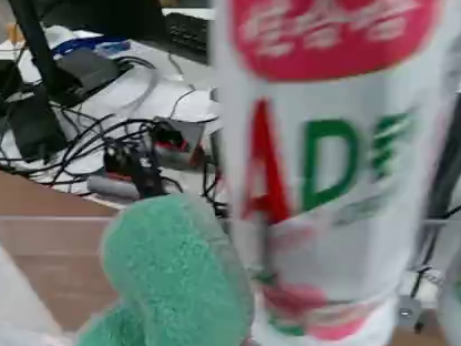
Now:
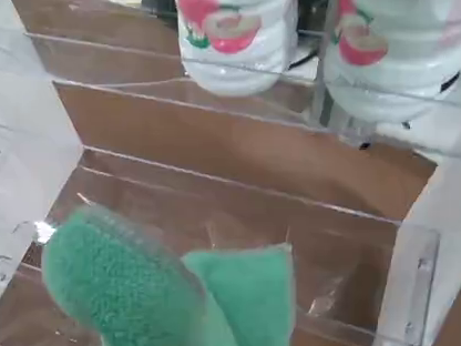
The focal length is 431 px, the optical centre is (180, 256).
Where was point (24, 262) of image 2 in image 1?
out of view
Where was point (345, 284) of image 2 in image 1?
out of view
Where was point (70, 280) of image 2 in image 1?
moved
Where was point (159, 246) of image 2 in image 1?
moved
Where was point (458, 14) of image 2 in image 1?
out of view
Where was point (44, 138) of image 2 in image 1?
out of view
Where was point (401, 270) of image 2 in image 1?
out of view
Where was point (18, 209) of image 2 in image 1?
out of view
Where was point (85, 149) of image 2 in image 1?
out of view
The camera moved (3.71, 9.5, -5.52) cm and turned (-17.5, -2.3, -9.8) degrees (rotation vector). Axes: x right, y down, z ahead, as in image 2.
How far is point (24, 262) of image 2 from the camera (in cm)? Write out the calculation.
In image 1: out of view, so can't triangulate
Depth ≈ 43.4 cm
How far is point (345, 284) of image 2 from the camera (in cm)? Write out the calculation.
In image 1: out of view, so can't triangulate
Depth ≈ 38.1 cm
